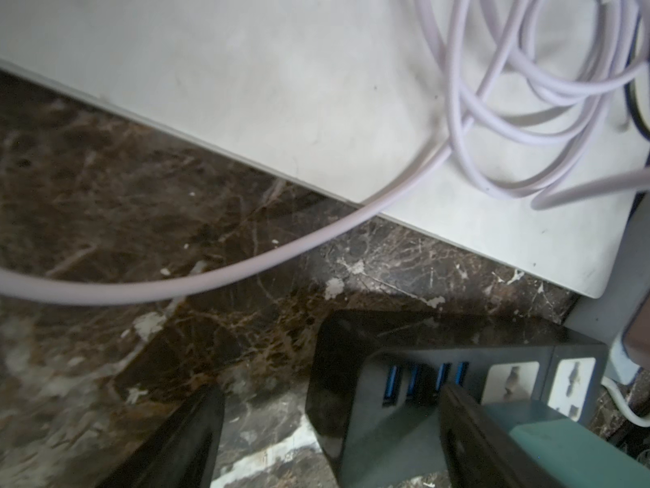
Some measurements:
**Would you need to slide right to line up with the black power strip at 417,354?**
Yes

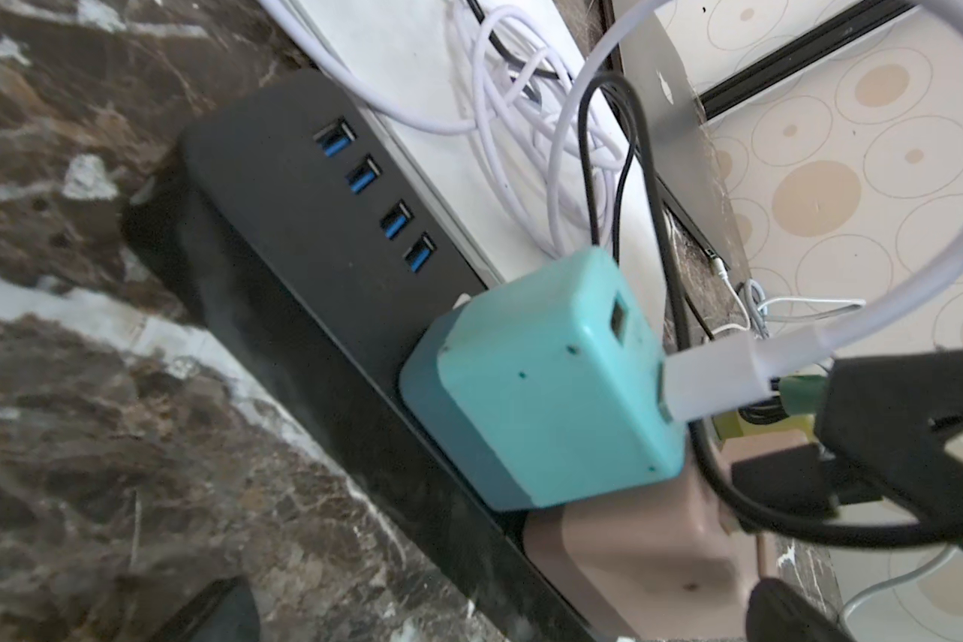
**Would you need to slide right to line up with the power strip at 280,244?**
No

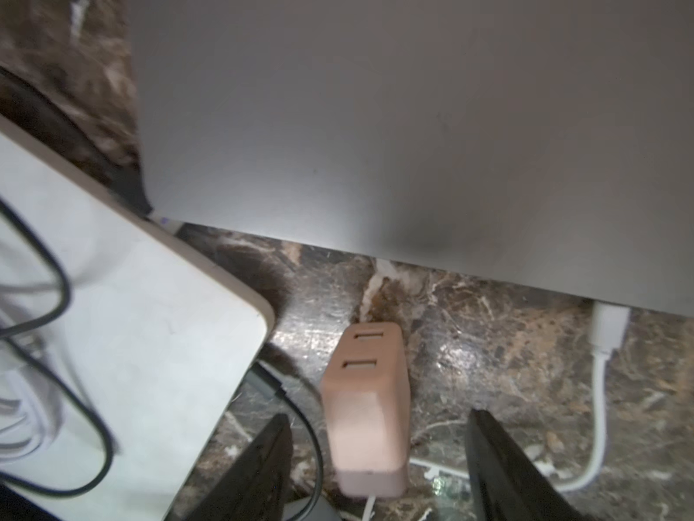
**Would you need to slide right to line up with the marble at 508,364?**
Yes

